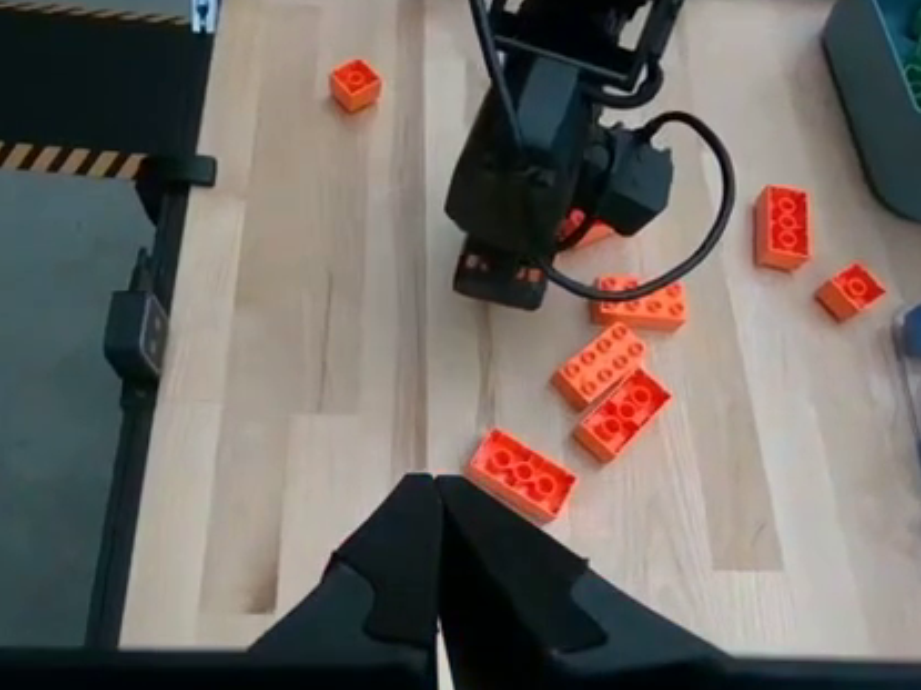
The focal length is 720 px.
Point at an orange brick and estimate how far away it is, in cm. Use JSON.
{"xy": [782, 205], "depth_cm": 55.9}
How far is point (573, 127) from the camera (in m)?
0.338
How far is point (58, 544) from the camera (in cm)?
127.6
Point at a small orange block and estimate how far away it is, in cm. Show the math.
Position in the image: (515, 473)
Edges: (475, 450), (565, 504)
Apparent size = √((565 − 475)² + (504 − 450)²) = 105 px
Actual size ≈ 6.5 cm
Depth = focal length × actual size / apparent size = 720 × 6.5 / 105 = 44.6 cm
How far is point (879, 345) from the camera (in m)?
0.537
